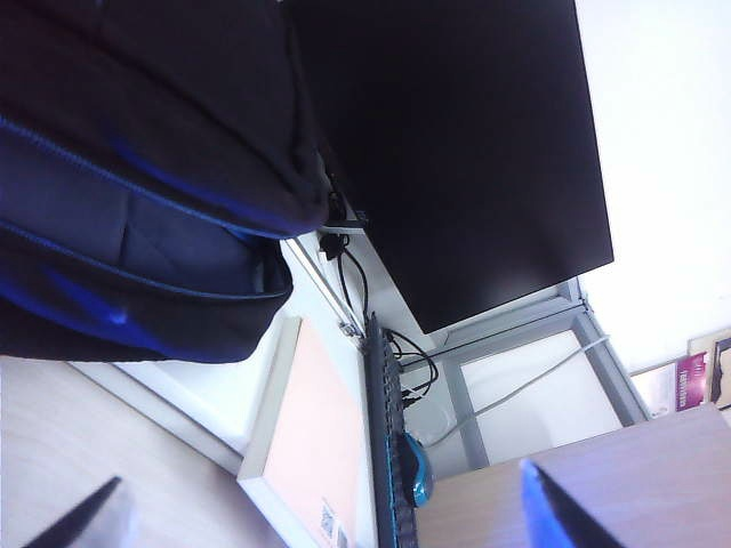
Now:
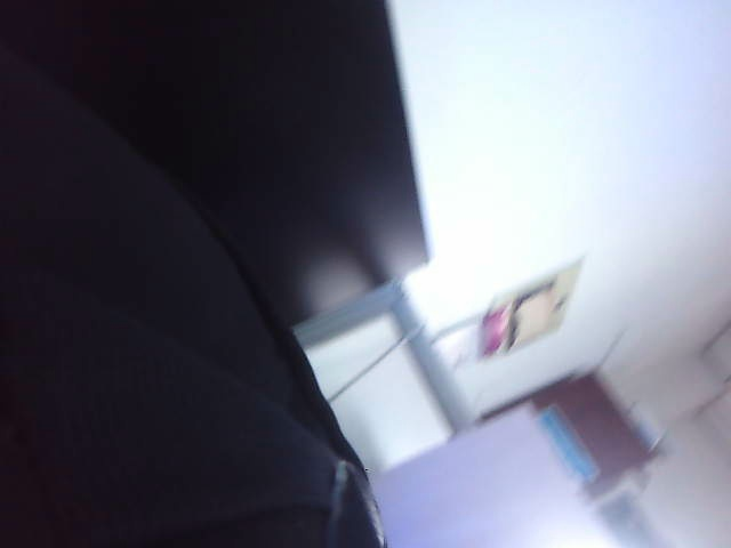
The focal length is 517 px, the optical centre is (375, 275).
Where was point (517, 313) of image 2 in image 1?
[720, 359]
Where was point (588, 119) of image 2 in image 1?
out of view
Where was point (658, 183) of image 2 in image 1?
out of view
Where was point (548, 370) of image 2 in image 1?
out of view
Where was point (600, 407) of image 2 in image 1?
out of view
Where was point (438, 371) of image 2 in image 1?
[618, 378]
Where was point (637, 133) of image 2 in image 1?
out of view
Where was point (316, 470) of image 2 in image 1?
on the gripper
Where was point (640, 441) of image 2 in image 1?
out of view
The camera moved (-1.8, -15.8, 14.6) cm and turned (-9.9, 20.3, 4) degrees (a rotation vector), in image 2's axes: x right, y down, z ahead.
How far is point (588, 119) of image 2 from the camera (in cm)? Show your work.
Match in image 1: out of view, so can't triangulate
Depth by eye ≈ 83.9 cm
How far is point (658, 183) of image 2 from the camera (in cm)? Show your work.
Match in image 1: out of view, so can't triangulate
Depth by eye ≈ 108.3 cm
